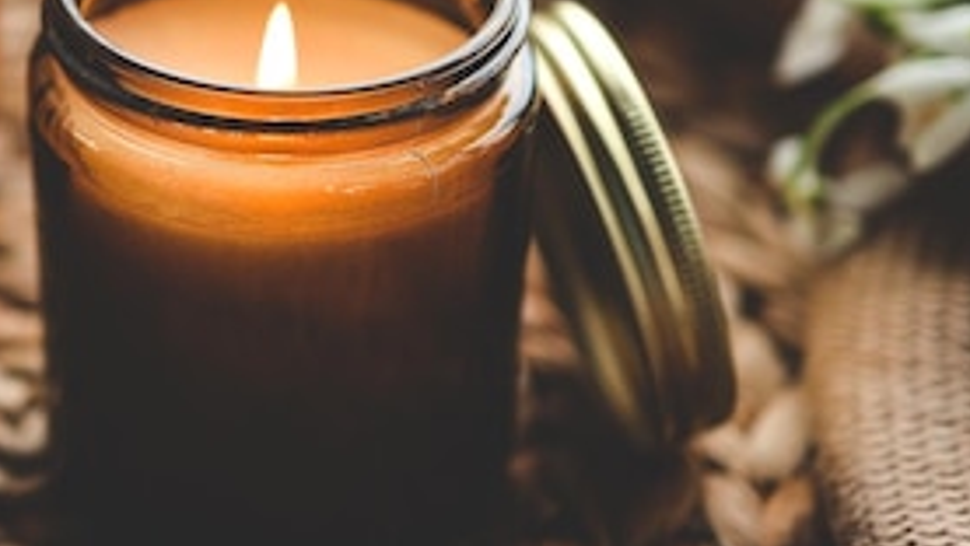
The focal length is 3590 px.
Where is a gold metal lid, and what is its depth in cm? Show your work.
Pixel: (625, 239)
Opposite edges: (558, 1), (681, 439)
Size in pixels = sqrt((681 - 558)^2 + (439 - 1)^2) = 455 px
Real size ≈ 6.7 cm
Depth = focal length * real size / size in pixels = 3590 * 6.7 / 455 = 52.9 cm
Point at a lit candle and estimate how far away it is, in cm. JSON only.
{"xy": [285, 211], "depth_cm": 49.9}
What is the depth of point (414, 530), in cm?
52.9
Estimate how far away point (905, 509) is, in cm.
52.9
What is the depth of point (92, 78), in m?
0.500
